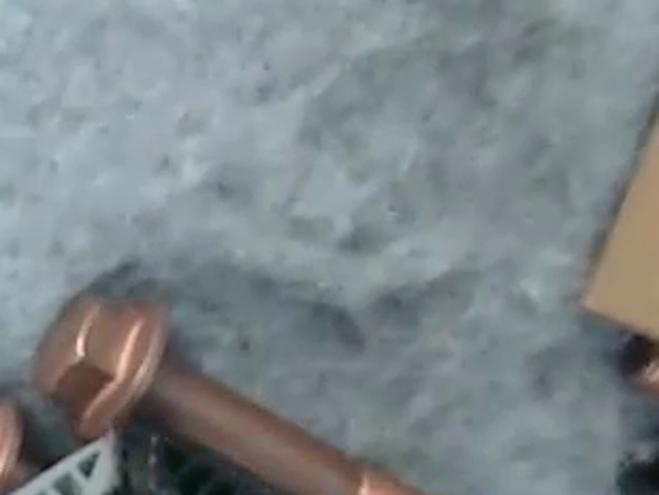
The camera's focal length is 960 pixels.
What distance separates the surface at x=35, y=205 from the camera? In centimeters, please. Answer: 12.6 centimeters
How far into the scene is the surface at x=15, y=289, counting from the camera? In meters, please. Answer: 0.126 meters
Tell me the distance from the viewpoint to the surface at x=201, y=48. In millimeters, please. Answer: 130 millimeters
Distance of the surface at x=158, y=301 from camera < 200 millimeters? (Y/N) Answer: Y
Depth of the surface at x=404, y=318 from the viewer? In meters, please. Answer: 0.142 meters
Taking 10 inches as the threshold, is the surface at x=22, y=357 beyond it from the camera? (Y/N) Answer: N
